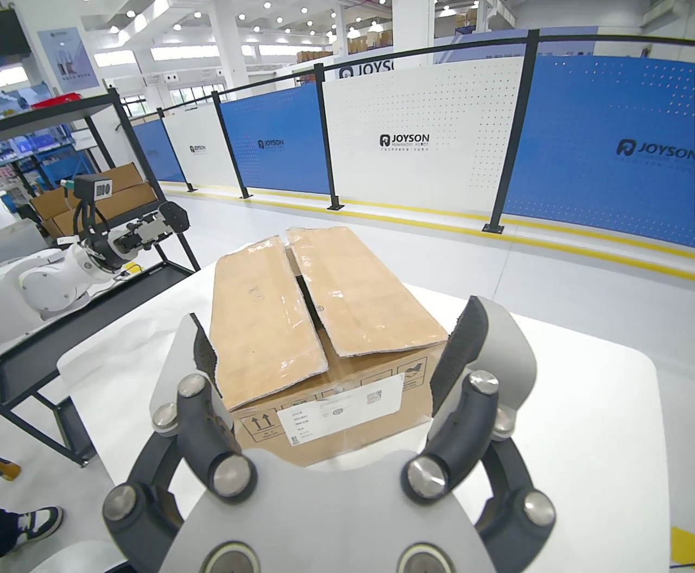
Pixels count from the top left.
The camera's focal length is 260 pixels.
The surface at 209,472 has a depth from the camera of 6 centimeters.
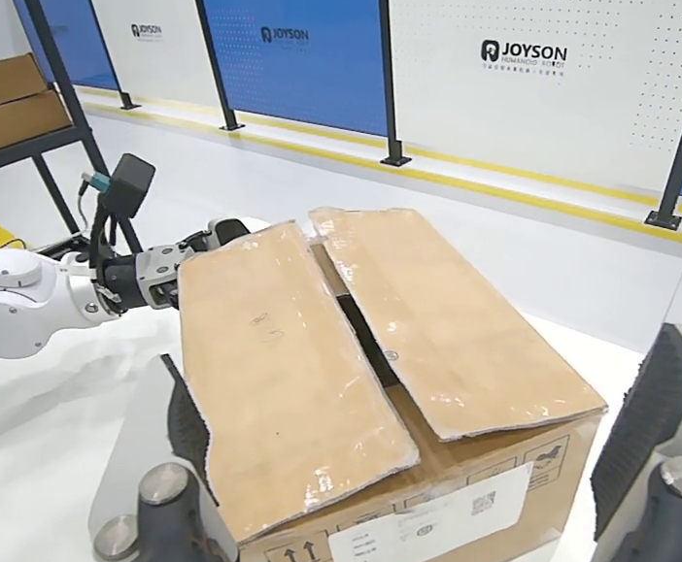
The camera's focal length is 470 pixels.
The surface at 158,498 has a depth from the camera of 8 centimeters.
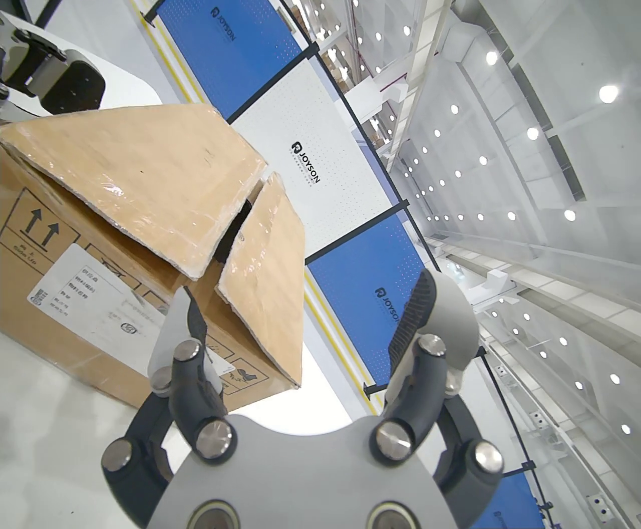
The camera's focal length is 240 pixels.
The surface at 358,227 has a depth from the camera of 222 centimeters.
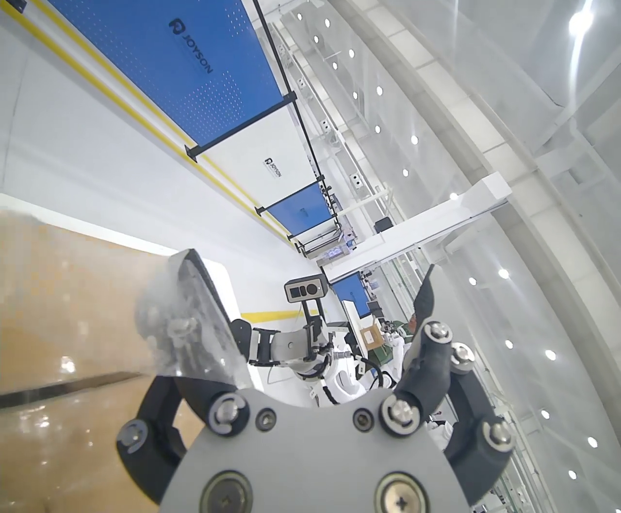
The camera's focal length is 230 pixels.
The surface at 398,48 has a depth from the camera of 524 centimeters.
